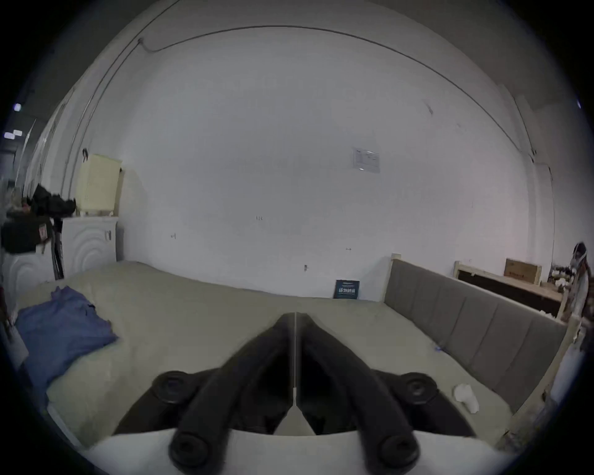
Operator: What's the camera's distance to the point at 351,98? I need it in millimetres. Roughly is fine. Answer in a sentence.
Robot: In this image, the depth of the point at 351,98 is roughly 1076 millimetres.
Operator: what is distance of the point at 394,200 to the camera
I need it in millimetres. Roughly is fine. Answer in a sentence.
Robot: The distance between the camera and the point at 394,200 comes out to 1150 millimetres.
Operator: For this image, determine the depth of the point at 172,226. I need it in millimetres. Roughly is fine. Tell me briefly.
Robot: The camera depth at the point at 172,226 is 1086 millimetres.
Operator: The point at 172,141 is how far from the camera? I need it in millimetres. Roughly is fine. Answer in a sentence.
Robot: The distance between the camera and the point at 172,141 comes out to 1038 millimetres.
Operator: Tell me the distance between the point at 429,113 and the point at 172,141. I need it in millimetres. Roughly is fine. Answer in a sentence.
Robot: The distance from the point at 429,113 to the point at 172,141 is 2327 millimetres.
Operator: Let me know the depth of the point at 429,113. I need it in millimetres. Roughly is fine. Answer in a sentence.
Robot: Along the camera's viewing axis, the point at 429,113 is 1101 millimetres out.
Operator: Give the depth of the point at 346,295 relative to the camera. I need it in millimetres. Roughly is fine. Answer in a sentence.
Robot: From the lens, the point at 346,295 is about 1171 millimetres away.
